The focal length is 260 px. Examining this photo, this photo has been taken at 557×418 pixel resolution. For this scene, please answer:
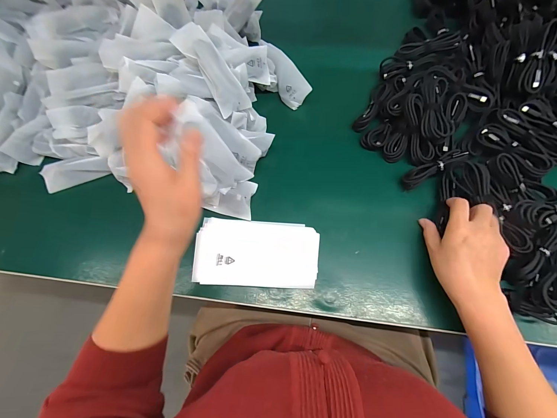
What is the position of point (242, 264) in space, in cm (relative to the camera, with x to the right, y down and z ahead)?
(-5.3, 8.2, 38.3)

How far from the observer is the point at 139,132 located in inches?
8.97

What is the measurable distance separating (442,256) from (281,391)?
26.3cm

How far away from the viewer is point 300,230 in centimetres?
40.4

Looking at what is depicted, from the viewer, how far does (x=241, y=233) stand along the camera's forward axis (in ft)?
1.308

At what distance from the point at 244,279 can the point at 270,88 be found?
0.352m

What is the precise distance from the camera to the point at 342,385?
215 mm

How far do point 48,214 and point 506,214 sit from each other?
2.677 feet

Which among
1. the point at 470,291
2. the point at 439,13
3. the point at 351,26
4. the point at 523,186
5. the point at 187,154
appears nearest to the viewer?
the point at 187,154

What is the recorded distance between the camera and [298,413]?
0.625 feet

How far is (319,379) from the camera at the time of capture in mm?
216

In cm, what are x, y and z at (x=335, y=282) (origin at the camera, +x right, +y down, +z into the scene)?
(8.2, 10.6, 37.6)

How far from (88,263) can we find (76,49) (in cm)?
47.2

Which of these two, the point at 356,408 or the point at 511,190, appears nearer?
the point at 356,408

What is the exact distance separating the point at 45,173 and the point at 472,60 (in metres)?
0.744

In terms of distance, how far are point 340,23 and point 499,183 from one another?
19.55 inches

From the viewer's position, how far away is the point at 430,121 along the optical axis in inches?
16.05

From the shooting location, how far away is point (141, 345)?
268 mm

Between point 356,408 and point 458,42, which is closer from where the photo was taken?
point 356,408

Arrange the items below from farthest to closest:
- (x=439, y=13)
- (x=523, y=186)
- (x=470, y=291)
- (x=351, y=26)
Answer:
(x=351, y=26)
(x=439, y=13)
(x=523, y=186)
(x=470, y=291)

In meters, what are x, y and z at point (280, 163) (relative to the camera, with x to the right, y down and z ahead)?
(0.003, -0.088, 0.503)

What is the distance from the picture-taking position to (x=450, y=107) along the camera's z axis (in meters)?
0.433

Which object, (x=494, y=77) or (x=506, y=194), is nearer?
(x=506, y=194)
